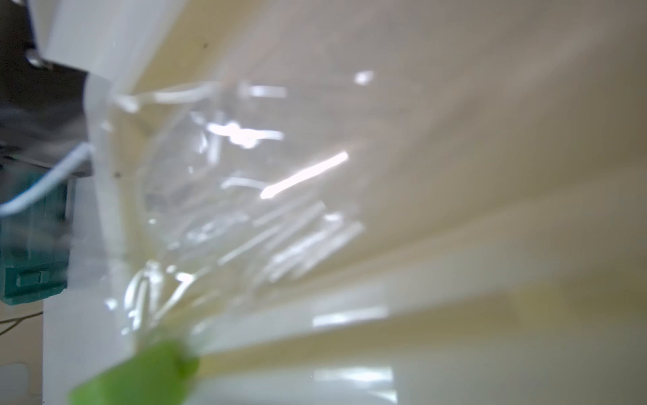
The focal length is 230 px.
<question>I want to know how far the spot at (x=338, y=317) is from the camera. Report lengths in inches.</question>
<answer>4.2</answer>
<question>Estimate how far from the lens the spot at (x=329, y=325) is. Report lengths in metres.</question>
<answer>0.108</answer>
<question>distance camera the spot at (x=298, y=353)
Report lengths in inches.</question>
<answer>4.5</answer>
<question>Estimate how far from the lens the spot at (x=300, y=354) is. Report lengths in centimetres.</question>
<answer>11.4</answer>
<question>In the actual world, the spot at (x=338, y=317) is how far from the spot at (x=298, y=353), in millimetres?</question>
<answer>31</answer>
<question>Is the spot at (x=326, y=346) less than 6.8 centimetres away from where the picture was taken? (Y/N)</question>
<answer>N</answer>
